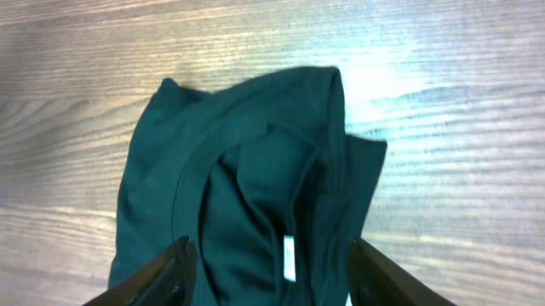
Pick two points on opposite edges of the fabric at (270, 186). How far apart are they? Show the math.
Physical span ≈ 21.1 cm
Endpoints: (125, 171), (371, 198)
Apparent span = √((371 − 125)² + (198 − 171)²) = 247 px
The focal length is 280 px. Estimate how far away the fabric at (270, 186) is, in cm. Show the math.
Depth = focal length × physical span / apparent span = 280 × 21.1 / 247 = 23.9 cm
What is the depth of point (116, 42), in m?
0.28
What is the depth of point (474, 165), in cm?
21.1
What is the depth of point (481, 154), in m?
0.21
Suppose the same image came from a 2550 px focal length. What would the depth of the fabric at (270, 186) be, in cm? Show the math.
Depth = focal length × physical span / apparent span = 2550 × 21.1 / 247 = 217.8 cm
